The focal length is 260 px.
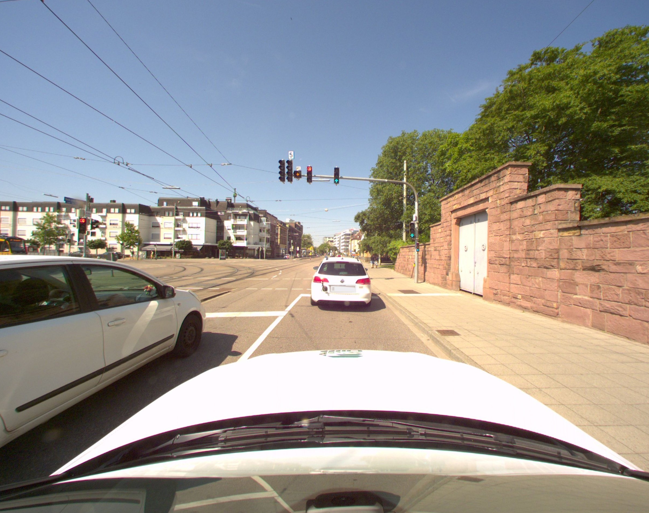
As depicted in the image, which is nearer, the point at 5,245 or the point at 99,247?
the point at 5,245

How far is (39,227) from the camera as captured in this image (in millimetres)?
54115

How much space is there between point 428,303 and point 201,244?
214 ft

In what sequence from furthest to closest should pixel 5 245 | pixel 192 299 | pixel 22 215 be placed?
pixel 22 215, pixel 5 245, pixel 192 299

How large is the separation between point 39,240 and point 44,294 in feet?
243

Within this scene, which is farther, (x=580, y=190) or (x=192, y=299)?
(x=580, y=190)

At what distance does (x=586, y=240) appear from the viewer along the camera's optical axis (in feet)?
15.4

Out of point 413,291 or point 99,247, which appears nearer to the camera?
point 413,291

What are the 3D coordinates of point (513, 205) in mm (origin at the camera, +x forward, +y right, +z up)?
(6700, 5036, 1331)

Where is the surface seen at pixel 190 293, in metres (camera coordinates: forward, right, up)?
(4.31, -2.12, -0.57)

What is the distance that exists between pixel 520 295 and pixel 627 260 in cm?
260

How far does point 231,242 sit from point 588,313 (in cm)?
6907

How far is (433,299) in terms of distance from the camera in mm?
8184

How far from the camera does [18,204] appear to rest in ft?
212

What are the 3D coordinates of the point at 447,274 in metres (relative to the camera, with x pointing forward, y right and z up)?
(10.78, 5.18, -0.76)

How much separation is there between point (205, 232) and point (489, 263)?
68.1 m

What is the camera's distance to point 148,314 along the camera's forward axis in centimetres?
323

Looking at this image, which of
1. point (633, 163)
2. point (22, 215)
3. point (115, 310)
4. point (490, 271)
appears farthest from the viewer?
point (22, 215)

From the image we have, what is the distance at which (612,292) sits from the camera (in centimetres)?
424

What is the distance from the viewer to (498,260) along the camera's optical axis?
7.26 meters

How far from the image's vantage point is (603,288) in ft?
14.4

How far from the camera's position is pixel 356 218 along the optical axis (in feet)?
88.8

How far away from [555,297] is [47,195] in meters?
50.3
